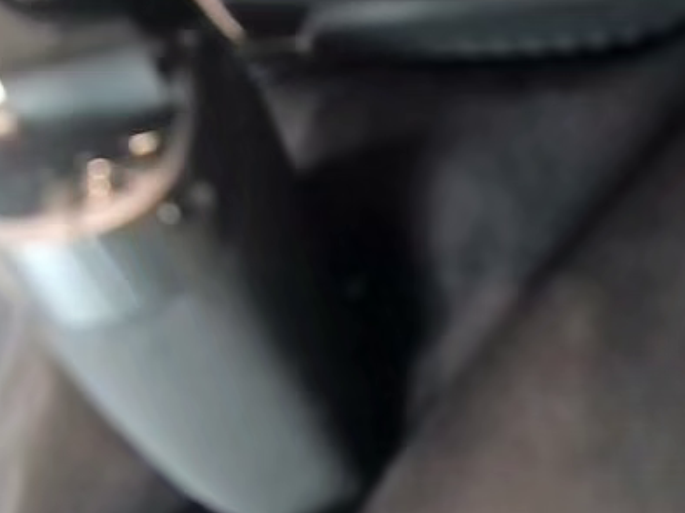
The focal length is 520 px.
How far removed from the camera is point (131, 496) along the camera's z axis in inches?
4.07

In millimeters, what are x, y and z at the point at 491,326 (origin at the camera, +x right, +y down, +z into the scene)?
(23, 11, 80)

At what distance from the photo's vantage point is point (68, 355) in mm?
71

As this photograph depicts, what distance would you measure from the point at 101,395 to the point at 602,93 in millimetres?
82

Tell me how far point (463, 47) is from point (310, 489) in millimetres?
71

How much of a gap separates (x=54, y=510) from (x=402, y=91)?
0.10m

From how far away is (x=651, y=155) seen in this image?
2.82 inches

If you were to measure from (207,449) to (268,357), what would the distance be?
0.02m

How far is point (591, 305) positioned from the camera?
0.08 metres

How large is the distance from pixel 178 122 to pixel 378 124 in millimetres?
36

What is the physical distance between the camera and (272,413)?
3.07 inches

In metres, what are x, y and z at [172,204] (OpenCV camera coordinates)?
(-0.018, -0.006, 0.059)

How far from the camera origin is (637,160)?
7.2 centimetres

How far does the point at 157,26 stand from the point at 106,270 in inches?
1.08

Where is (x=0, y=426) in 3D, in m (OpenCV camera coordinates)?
(-0.071, 0.035, 0.123)

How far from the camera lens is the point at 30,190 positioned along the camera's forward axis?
0.06m

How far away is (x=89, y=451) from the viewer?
0.11 m

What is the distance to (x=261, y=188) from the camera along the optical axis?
6.9 centimetres
